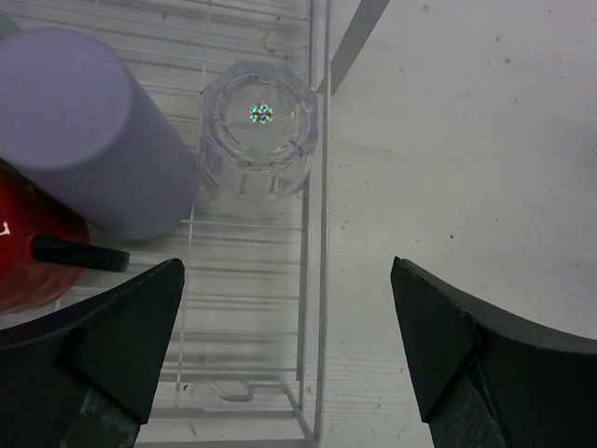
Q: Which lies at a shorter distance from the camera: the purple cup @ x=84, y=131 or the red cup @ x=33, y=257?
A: the purple cup
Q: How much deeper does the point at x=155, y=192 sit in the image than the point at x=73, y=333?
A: 12.2 cm
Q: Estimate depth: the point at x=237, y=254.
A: 31.4 cm
